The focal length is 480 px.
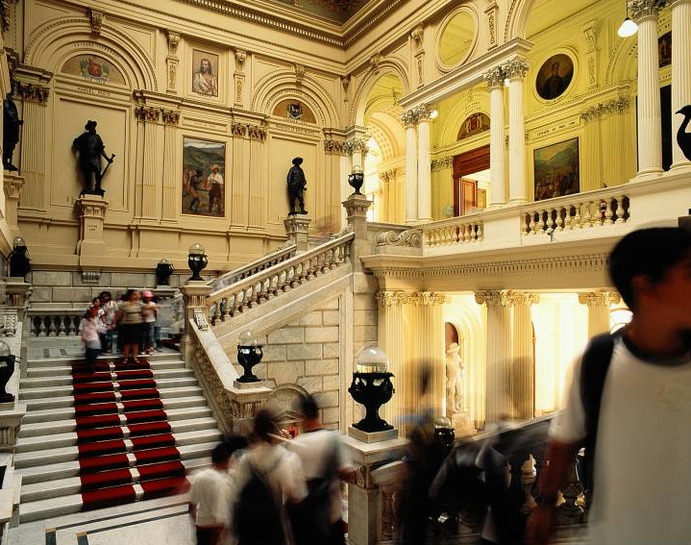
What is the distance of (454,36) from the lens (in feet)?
53.2

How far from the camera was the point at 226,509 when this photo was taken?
3402mm

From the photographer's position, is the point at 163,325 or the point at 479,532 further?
the point at 163,325

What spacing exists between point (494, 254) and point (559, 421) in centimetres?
953

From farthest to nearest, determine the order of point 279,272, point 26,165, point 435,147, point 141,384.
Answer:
point 435,147
point 26,165
point 279,272
point 141,384

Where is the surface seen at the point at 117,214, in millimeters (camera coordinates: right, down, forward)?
(-7245, -1831, 15517)

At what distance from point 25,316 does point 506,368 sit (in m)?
10.9

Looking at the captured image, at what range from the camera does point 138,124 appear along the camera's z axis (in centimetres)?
1597

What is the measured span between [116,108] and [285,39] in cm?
670

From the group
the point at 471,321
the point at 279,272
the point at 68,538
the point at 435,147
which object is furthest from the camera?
the point at 435,147

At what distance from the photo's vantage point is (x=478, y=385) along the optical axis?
53.1 ft

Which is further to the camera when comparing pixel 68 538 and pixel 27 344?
pixel 27 344

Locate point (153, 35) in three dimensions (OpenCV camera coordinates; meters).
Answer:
(-6.35, -7.85, 16.20)

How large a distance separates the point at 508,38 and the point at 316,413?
12.0 metres

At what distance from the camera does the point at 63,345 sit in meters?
11.0

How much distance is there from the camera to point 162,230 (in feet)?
52.2

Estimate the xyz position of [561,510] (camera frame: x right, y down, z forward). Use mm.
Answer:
(1648, 1816, 3635)

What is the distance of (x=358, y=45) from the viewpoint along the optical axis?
18754mm

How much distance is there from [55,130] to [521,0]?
1366cm

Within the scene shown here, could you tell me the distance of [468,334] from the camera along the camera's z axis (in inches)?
665

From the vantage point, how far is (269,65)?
18.1 meters

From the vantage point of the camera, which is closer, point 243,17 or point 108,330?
point 108,330

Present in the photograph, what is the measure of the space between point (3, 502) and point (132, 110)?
14.6 meters
